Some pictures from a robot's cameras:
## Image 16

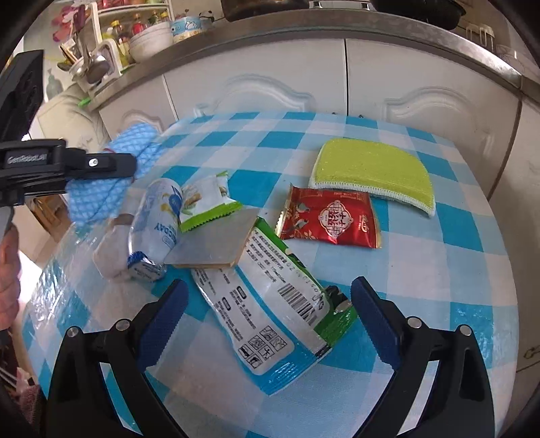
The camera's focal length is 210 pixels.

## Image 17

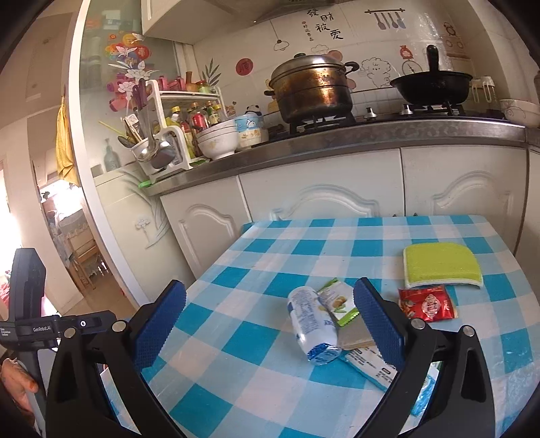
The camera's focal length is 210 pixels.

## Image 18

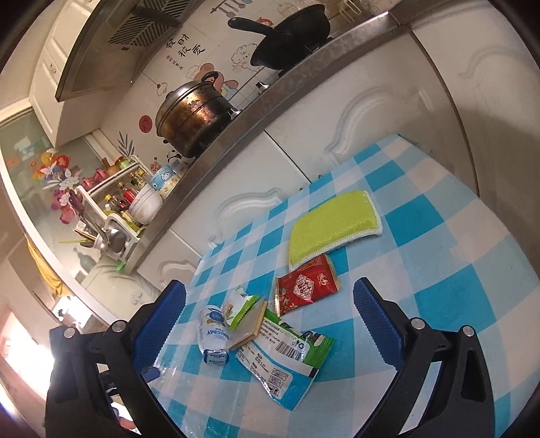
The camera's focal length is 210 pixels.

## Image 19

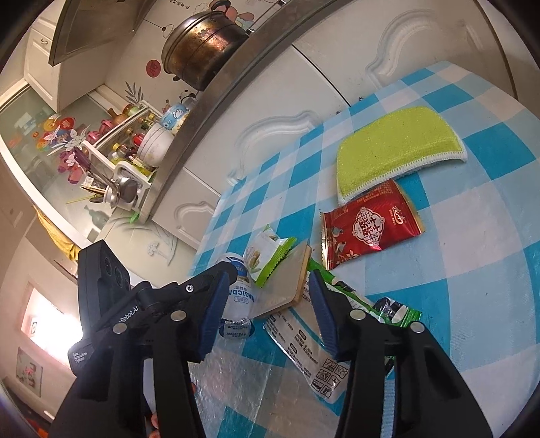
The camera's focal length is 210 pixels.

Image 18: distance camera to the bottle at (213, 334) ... 22.2 cm.
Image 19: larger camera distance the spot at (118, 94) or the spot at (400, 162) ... The spot at (118, 94).
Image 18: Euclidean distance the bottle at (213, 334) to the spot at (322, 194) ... 28.9 cm.
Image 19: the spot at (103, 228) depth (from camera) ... 68.7 cm.
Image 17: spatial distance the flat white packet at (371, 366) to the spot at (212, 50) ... 141.5 cm.
